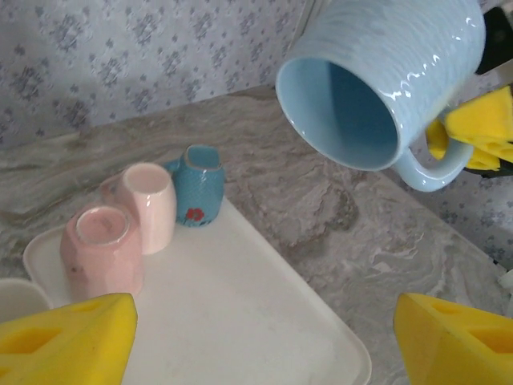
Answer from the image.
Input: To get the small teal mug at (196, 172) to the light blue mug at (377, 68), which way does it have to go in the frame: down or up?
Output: up
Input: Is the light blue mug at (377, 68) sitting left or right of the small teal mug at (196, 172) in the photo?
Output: right
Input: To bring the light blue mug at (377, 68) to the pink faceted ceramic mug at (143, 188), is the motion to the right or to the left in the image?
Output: left
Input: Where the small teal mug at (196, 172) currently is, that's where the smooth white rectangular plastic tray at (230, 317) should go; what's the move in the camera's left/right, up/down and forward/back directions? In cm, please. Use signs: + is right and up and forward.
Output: -4.4, 18.1, 1.0
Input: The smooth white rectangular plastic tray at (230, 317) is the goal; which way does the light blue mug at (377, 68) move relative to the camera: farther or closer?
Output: farther
